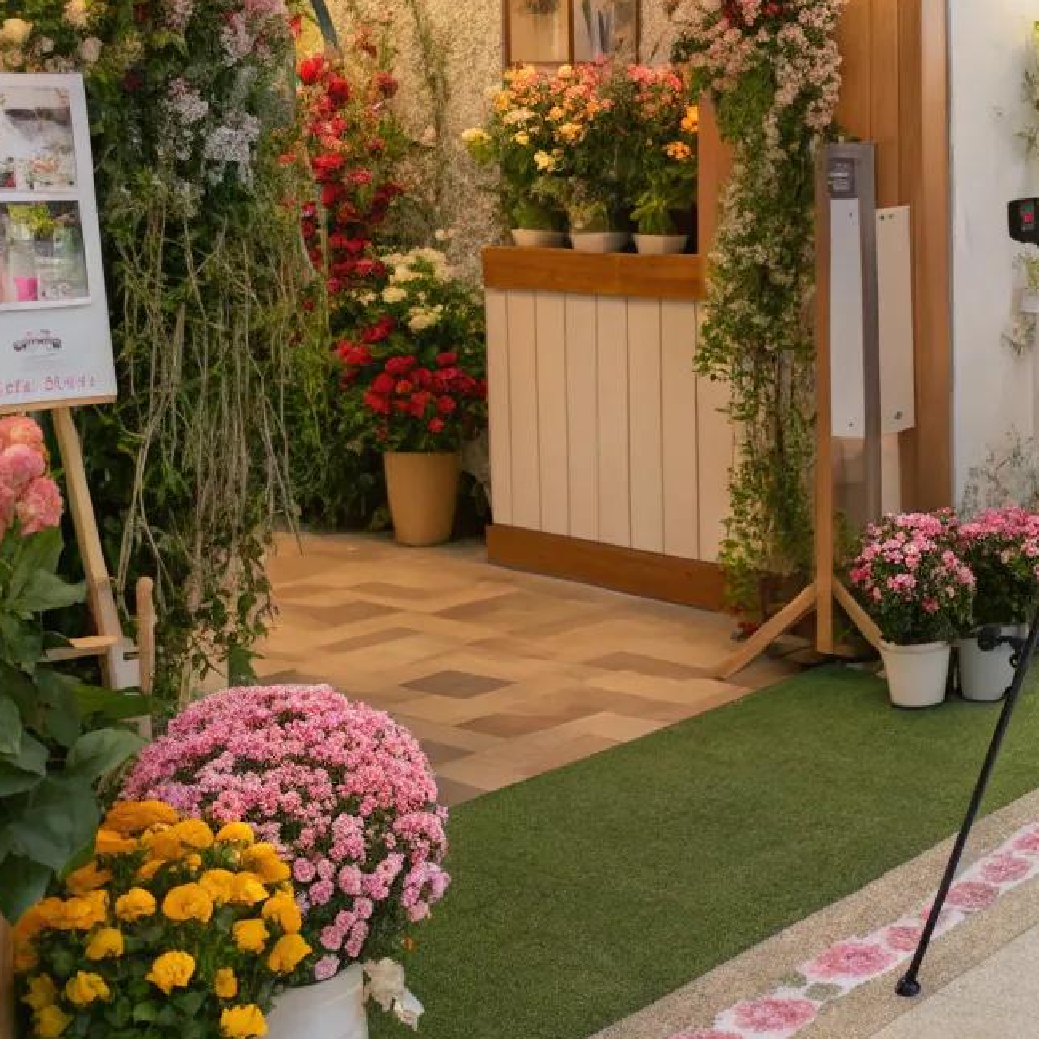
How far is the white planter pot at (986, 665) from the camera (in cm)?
532.8
